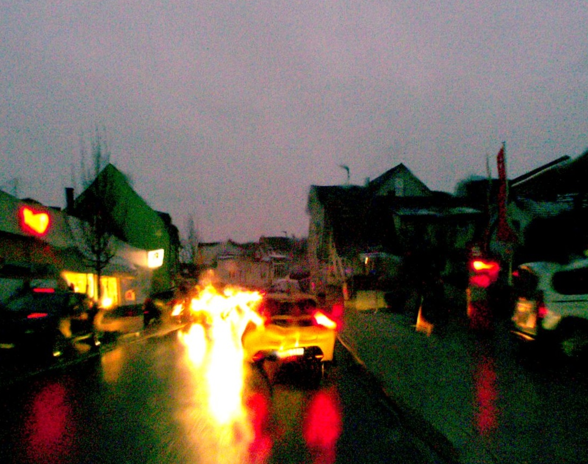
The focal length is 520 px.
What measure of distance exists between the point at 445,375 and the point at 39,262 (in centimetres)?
1756

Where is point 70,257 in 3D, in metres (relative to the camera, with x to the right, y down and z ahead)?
(-9.94, 1.14, 22.92)

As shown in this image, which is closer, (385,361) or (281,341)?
(281,341)

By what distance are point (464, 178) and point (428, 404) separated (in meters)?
61.2

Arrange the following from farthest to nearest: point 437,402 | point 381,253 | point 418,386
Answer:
point 381,253 > point 418,386 > point 437,402

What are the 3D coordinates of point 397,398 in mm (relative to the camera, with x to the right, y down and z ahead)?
(1357, 2177, 6752)

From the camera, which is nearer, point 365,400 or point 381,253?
point 365,400

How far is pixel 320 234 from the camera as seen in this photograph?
193 feet

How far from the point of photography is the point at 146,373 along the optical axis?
9.26 m

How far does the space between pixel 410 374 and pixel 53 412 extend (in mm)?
5378

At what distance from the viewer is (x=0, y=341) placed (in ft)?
36.9

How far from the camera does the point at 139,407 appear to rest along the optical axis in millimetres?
6737

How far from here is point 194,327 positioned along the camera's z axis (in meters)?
26.2

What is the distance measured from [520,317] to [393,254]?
31636 mm

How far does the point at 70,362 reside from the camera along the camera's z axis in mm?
11591

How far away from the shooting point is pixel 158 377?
889 centimetres

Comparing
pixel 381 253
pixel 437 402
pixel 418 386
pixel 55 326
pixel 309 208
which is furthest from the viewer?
pixel 309 208

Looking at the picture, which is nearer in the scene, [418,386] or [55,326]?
[418,386]

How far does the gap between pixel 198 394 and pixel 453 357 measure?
5189 mm

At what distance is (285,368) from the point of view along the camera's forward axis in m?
8.64

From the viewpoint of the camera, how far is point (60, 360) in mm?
11785

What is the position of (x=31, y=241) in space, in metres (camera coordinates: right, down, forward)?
(-10.13, 0.39, 19.85)

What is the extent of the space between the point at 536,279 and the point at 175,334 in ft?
59.5
